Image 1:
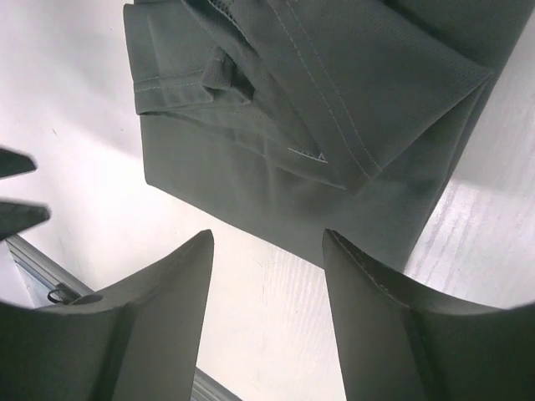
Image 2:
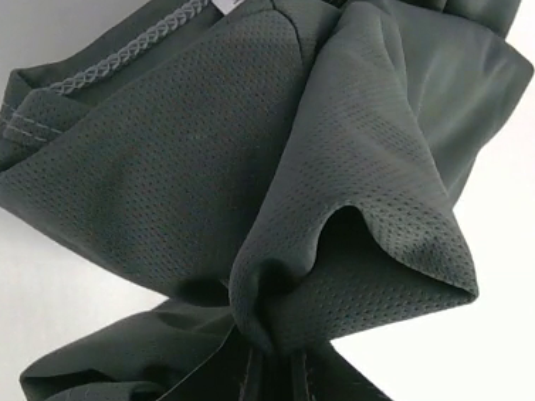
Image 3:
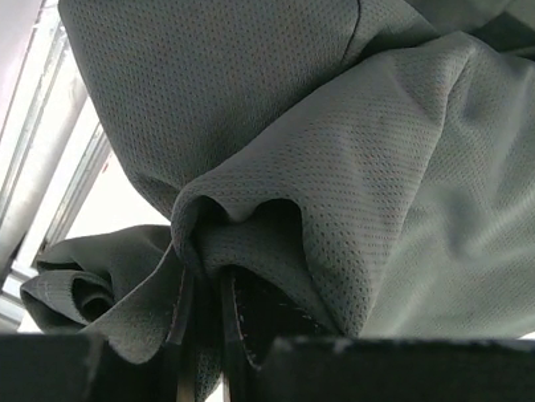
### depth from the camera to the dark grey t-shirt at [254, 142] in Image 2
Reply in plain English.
The distance from the camera to the dark grey t-shirt at [254, 142] in Image 2 is 145mm.

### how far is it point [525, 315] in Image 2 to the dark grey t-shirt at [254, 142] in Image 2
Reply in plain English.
The dark grey t-shirt at [254, 142] in Image 2 lies at a distance from point [525, 315] in Image 2 of about 308mm.

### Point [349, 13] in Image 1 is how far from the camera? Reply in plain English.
From where the picture was taken, point [349, 13] in Image 1 is about 144mm away.

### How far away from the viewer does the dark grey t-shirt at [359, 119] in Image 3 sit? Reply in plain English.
Relative to the camera, the dark grey t-shirt at [359, 119] in Image 3 sits at a depth of 139mm.

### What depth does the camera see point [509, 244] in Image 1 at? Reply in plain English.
Looking through the camera, point [509, 244] in Image 1 is about 167mm away.

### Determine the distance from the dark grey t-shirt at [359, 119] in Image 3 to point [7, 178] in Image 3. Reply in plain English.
As the crow flies, the dark grey t-shirt at [359, 119] in Image 3 to point [7, 178] in Image 3 is 225mm.

